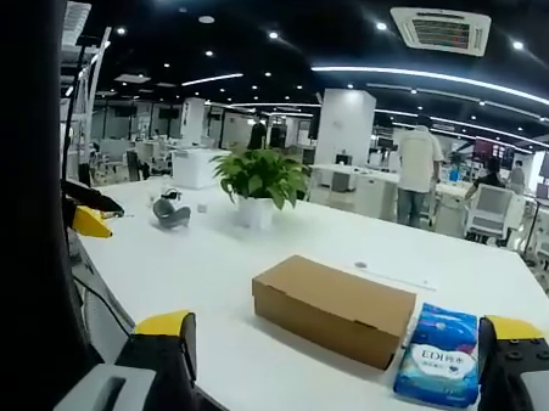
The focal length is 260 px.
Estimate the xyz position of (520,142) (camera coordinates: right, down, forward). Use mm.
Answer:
(5860, -1595, 3936)

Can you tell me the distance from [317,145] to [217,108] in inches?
110.57

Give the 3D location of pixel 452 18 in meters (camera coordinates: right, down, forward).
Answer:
(1.432, -1.683, 1.381)

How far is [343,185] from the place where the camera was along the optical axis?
5.41 m

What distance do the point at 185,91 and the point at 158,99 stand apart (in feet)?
2.90

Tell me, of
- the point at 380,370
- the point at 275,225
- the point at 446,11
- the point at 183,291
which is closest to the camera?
the point at 380,370

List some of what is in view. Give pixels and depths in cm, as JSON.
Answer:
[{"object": "blue soft pack", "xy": [438, 356], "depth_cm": 29.7}, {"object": "box", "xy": [335, 309], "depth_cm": 40.1}]

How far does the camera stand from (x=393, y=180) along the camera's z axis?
3202mm

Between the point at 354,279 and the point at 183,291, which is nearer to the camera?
the point at 354,279

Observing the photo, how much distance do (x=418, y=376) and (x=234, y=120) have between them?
6.80 meters

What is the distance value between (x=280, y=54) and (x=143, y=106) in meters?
4.76

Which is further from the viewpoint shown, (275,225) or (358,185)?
(358,185)

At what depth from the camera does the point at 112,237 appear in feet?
2.59

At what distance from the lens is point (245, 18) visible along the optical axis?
2683 mm

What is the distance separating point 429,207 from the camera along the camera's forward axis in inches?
108.59

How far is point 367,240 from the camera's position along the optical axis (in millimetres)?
979

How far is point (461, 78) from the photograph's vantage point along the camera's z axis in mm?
2898

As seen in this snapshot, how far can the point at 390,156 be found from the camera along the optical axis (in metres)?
5.43
